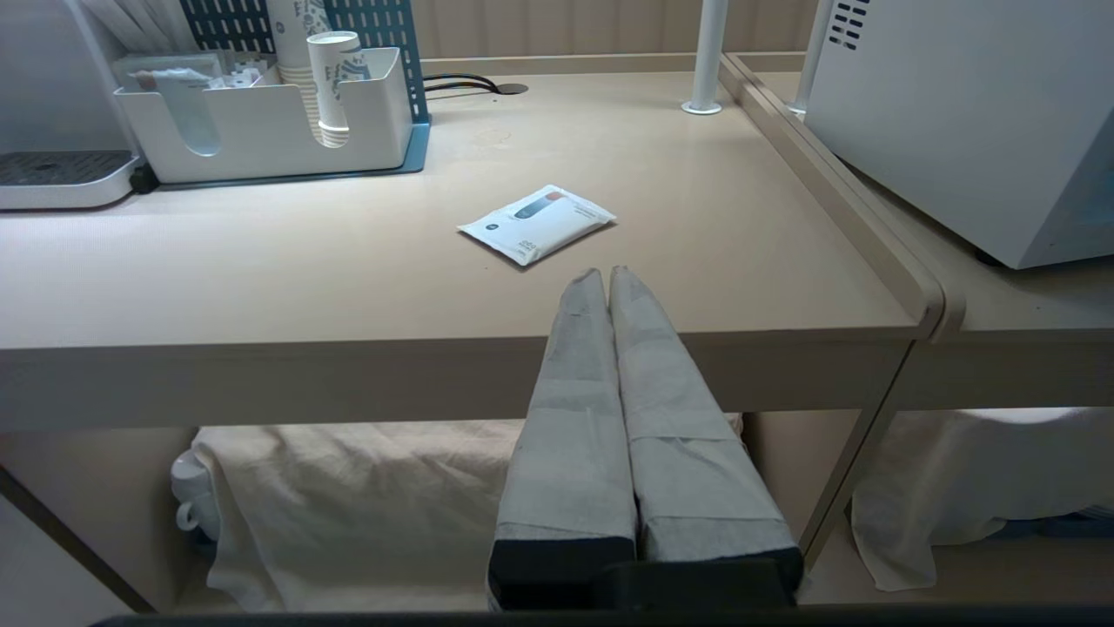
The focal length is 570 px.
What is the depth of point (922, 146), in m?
0.529
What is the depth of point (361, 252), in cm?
52.6
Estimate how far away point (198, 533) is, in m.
0.802
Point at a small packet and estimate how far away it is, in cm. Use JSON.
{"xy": [551, 219], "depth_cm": 55.3}
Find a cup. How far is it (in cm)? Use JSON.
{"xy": [338, 62], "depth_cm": 59.4}
